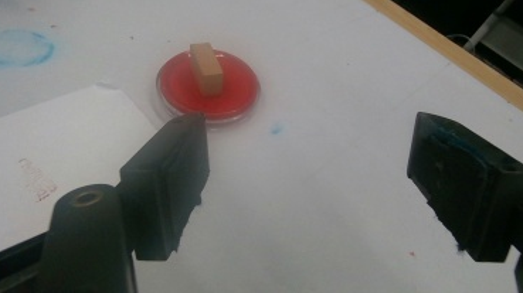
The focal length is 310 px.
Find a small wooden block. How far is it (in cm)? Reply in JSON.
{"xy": [207, 68], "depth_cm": 21.8}
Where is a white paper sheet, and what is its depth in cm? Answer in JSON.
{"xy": [51, 145], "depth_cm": 19.2}
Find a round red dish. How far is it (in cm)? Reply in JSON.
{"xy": [237, 91], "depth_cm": 24.4}
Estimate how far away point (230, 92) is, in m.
0.240
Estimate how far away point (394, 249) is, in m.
0.206
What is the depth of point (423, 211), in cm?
23.2
